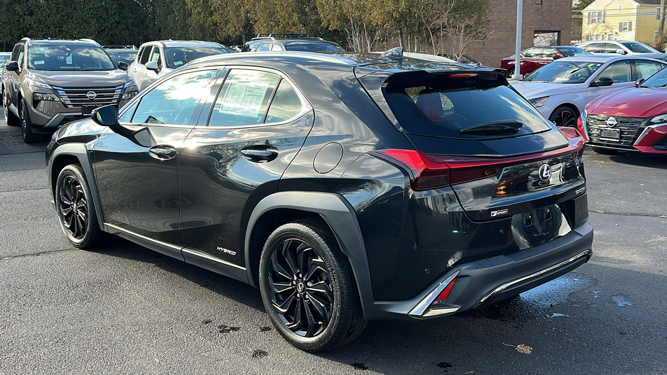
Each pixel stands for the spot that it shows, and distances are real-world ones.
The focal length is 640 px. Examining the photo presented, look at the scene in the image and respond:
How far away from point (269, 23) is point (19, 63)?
18320 millimetres

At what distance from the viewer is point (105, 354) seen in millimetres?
3718

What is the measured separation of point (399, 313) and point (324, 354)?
0.65 metres

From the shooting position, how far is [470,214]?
3.27 metres

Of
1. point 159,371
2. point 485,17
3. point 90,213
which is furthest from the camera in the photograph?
point 485,17

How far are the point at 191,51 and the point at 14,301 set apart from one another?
1112 cm

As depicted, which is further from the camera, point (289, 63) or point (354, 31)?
point (354, 31)

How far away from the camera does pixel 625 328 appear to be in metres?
4.12

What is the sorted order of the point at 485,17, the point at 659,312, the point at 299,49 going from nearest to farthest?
the point at 659,312, the point at 299,49, the point at 485,17

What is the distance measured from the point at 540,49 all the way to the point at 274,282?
23757 mm

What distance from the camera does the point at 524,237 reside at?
11.6 feet

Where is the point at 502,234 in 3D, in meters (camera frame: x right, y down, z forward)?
(0.88, 0.24, 3.39)

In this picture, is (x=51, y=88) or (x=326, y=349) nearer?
(x=326, y=349)

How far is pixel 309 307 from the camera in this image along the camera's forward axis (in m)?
3.76

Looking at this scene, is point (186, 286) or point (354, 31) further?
point (354, 31)

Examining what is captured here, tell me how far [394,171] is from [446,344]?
4.16ft

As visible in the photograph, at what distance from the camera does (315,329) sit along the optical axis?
375 cm

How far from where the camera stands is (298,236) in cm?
363

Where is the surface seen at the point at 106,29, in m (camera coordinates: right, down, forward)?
(-15.23, -10.63, 42.80)

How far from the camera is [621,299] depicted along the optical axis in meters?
4.61

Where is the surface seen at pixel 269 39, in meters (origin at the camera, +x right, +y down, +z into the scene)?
(-1.76, -4.10, 17.77)

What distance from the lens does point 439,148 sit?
10.9 feet

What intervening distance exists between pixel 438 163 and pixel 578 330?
1.68 metres
